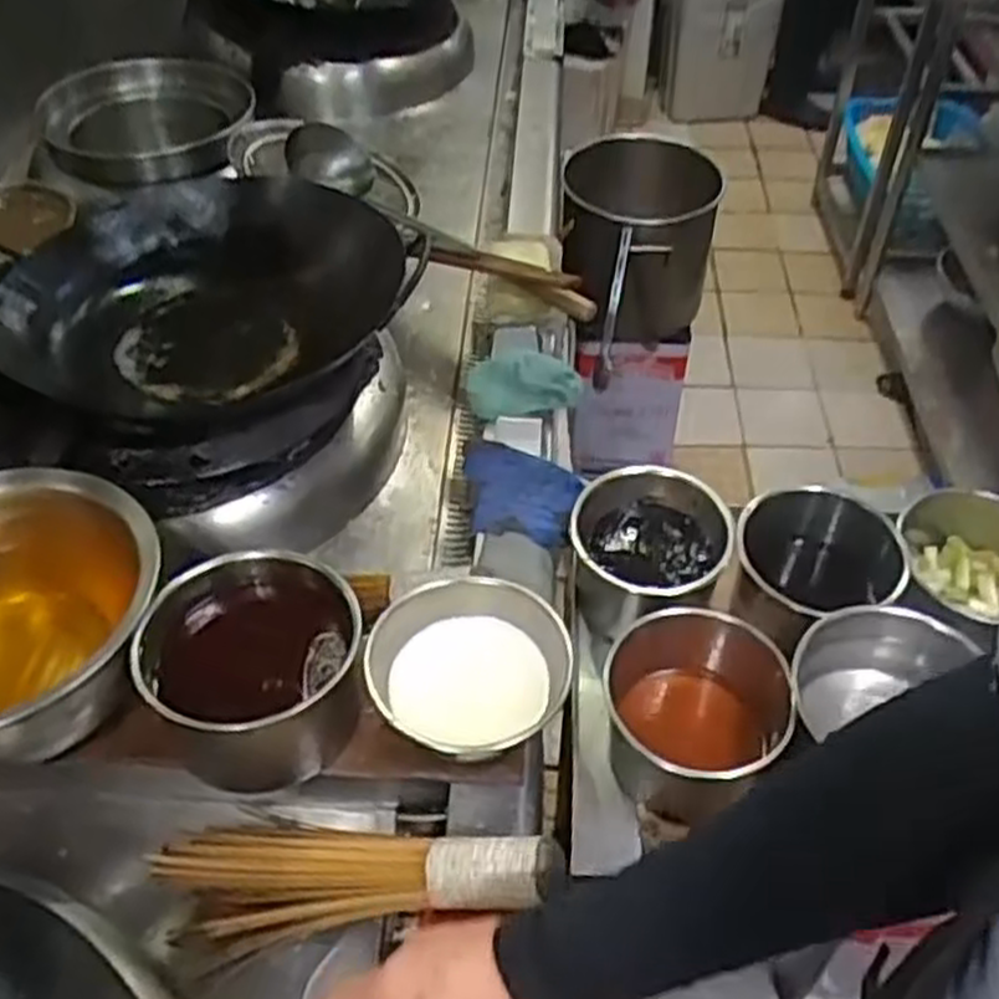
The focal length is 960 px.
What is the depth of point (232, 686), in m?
0.729
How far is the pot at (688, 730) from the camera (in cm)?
83.0
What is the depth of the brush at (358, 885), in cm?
72.2
